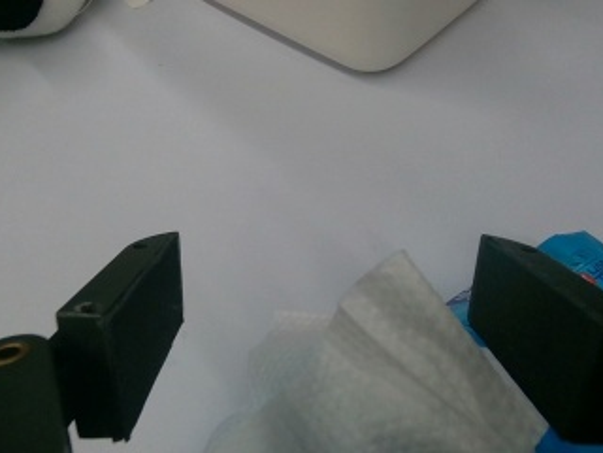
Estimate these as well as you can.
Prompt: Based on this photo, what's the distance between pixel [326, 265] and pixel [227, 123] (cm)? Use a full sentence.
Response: The Euclidean distance from pixel [326, 265] to pixel [227, 123] measures 13.0 cm.

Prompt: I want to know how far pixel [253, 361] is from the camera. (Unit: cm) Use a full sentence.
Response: In this image, the depth of pixel [253, 361] is roughly 19.4 cm.

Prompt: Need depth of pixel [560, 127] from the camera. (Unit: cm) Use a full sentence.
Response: Looking through the camera, pixel [560, 127] is about 25.7 cm away.

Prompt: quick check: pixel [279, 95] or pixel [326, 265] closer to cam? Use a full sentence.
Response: Out of pixel [279, 95] and pixel [326, 265], closest to the camera is pixel [326, 265].

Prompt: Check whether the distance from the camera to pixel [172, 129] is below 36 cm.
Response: Yes.

